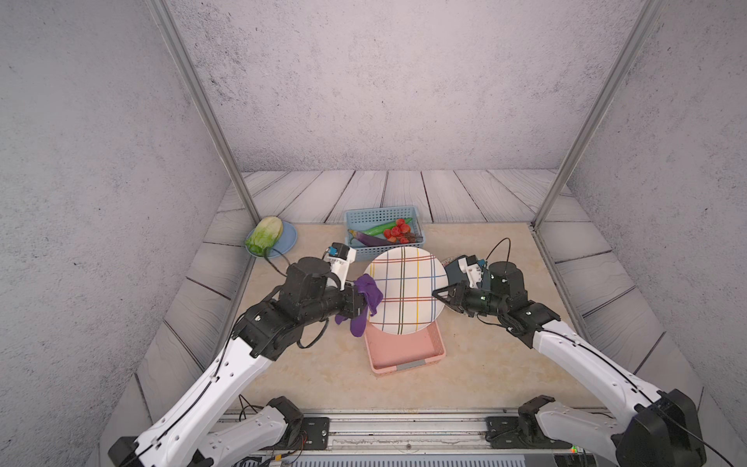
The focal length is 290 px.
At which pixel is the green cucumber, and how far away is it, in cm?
(375, 231), 118.4 cm
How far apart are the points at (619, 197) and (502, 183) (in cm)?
37.3
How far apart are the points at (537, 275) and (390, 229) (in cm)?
57.0
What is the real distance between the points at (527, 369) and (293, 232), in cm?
94.7
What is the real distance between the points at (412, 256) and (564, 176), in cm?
67.3
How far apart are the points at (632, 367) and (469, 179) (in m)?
0.749
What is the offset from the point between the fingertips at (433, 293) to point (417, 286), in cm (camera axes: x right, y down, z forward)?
-3.8, -1.5, 2.3
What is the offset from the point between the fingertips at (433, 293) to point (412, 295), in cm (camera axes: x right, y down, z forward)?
-5.4, 0.7, 1.7
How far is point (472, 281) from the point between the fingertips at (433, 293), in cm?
11.0
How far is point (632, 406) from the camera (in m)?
0.414
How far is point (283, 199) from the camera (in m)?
1.181
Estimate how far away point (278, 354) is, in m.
0.478
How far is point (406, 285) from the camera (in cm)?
81.4
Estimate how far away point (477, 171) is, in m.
1.081
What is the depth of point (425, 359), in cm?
78.9
